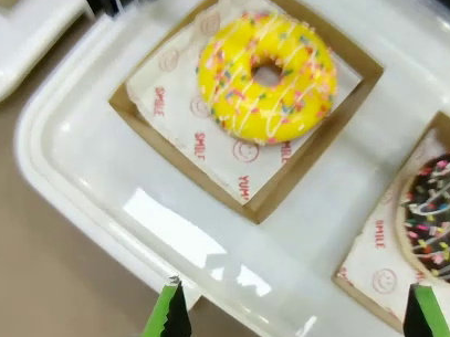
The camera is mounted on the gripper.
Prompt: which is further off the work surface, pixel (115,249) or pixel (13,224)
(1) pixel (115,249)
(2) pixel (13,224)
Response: 1

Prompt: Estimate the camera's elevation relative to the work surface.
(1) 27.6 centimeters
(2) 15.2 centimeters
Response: 1

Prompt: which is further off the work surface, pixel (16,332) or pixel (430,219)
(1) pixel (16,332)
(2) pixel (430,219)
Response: 2

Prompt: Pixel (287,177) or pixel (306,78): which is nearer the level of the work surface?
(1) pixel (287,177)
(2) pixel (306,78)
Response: 1

